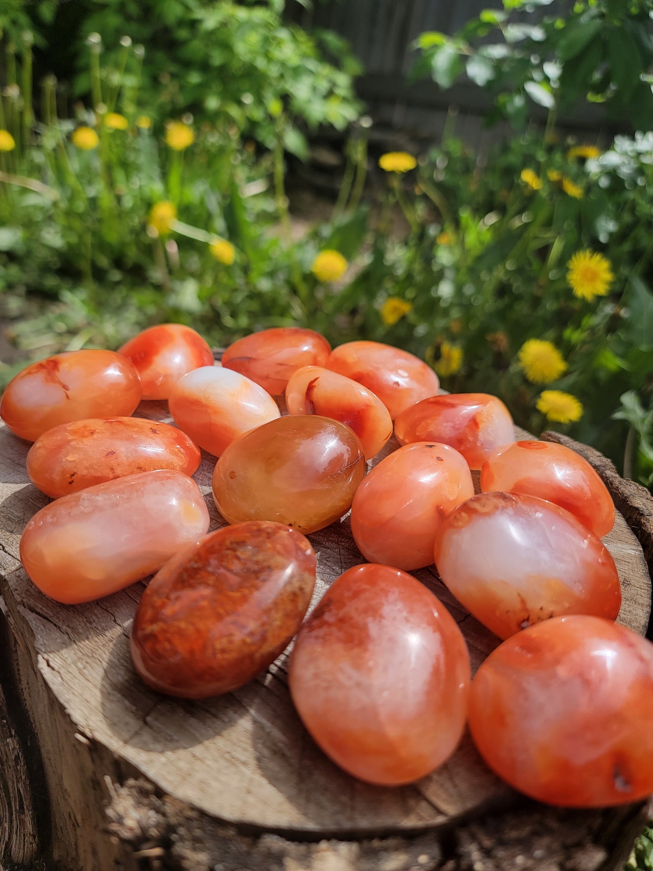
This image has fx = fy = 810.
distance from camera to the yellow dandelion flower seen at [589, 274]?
The yellow dandelion flower seen at [589, 274] sits about 0.595 meters away.
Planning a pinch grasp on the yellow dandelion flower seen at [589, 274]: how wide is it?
It's about 0.035 meters across.
